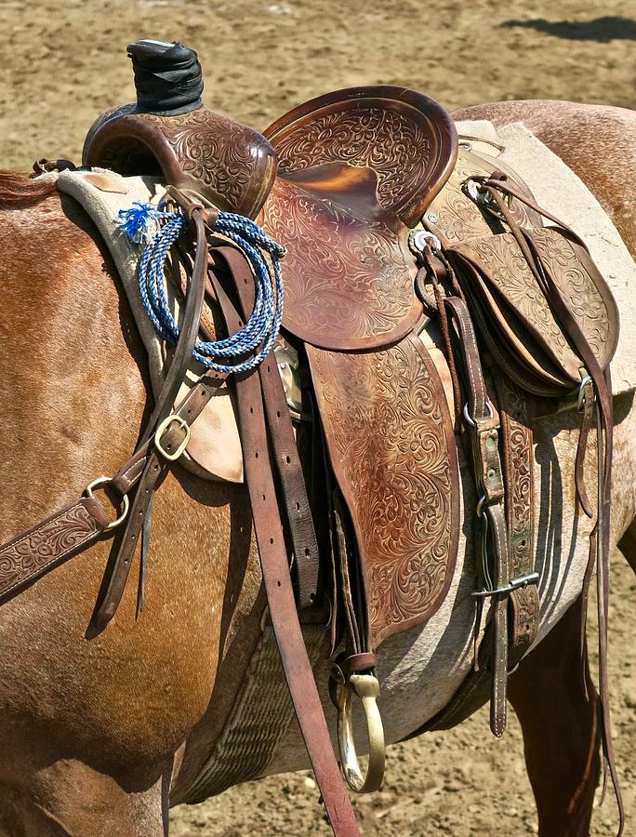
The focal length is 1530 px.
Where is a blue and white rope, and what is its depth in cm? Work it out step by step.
Pixel: (156, 289)
Endpoints: (130, 207), (273, 343)
Size in pixels = sqrt((273 - 130)^2 + (343 - 207)^2) = 197 px
Actual size: about 25.3 cm
Depth = focal length * actual size / size in pixels = 1530 * 25.3 / 197 = 196.5 cm
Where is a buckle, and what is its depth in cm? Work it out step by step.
Pixel: (124, 500)
Endpoints: (94, 480), (123, 522)
Size in pixels = sqrt((123 - 94)^2 + (522 - 480)^2) = 51 px
Actual size: about 6.3 cm
Depth = focal length * actual size / size in pixels = 1530 * 6.3 / 51 = 189.0 cm
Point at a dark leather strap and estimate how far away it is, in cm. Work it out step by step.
Pixel: (485, 501)
Endpoints: (463, 300), (500, 736)
Size in pixels = sqrt((500 - 463)^2 + (736 - 300)^2) = 438 px
Actual size: about 62.5 cm
Depth = focal length * actual size / size in pixels = 1530 * 62.5 / 438 = 218.3 cm
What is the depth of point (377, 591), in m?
2.10
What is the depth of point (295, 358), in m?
2.06
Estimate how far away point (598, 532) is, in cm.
232.2
